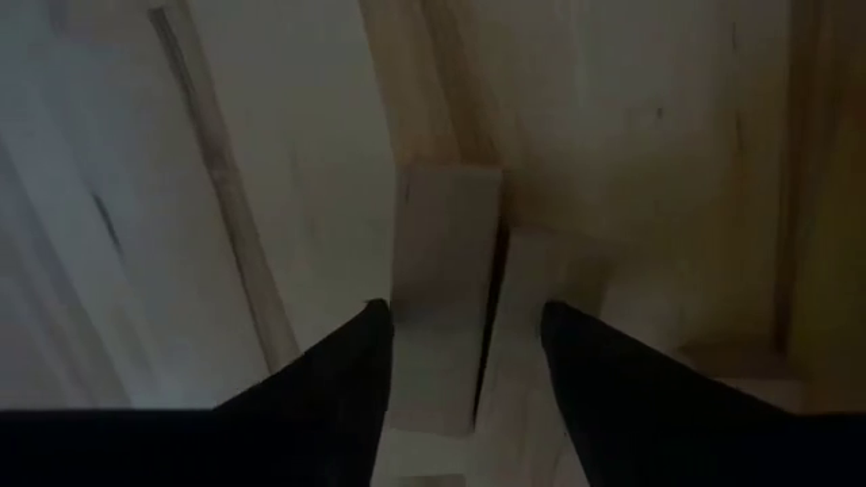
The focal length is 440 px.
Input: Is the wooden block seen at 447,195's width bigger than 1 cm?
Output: Yes
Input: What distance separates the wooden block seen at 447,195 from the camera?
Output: Approx. 10.2 cm
